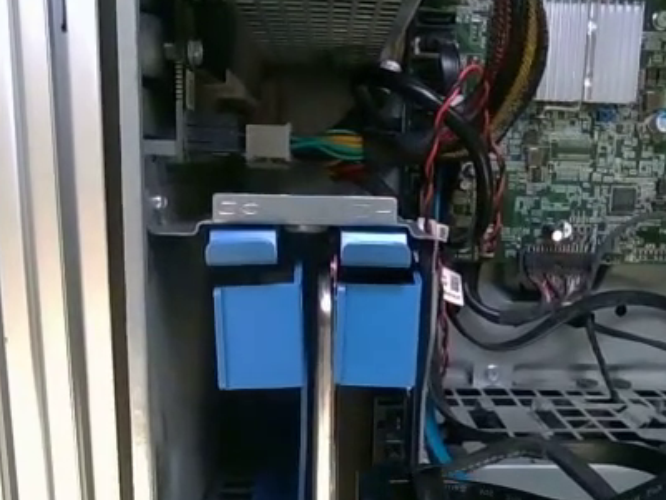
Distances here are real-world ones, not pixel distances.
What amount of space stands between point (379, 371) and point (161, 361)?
0.178 feet

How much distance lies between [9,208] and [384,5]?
0.694 ft

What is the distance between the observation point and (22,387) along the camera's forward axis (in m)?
0.31

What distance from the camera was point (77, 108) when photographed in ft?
1.00

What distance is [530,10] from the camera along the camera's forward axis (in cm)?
22.2

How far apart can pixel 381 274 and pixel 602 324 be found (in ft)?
0.66

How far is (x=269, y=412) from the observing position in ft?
0.93

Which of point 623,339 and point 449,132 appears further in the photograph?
point 623,339

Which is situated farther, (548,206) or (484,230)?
(548,206)

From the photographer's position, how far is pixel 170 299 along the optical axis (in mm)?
167

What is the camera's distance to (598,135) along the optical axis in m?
0.29

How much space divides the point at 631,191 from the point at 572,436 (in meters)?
0.12

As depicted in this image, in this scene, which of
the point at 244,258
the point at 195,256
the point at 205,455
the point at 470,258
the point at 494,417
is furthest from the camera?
the point at 470,258

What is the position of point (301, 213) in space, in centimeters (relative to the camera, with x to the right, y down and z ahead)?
(-0.7, -0.9, 15.8)

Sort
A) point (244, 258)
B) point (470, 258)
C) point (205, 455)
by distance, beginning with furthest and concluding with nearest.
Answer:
point (470, 258)
point (205, 455)
point (244, 258)

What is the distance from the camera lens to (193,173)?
176 millimetres

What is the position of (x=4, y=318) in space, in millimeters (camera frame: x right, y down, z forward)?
(-156, 32, 311)

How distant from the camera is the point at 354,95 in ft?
0.94

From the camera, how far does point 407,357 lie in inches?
6.42

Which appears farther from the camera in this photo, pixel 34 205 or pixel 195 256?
pixel 34 205

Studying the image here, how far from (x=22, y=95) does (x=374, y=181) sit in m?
0.17

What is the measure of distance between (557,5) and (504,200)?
85 mm

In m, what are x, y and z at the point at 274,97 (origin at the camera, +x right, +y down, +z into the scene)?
(-0.025, -0.065, 0.287)
